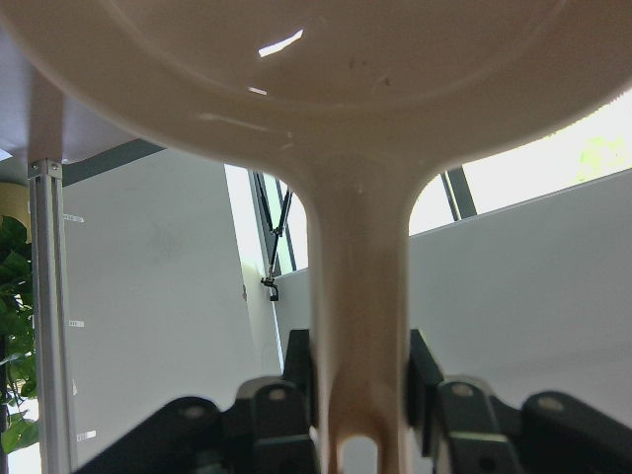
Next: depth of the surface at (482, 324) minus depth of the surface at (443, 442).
about 1.58 m

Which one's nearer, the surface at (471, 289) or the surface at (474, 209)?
the surface at (471, 289)

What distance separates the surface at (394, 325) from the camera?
about 0.13 m

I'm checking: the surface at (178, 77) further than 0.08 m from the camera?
yes

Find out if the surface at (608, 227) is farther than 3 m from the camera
no

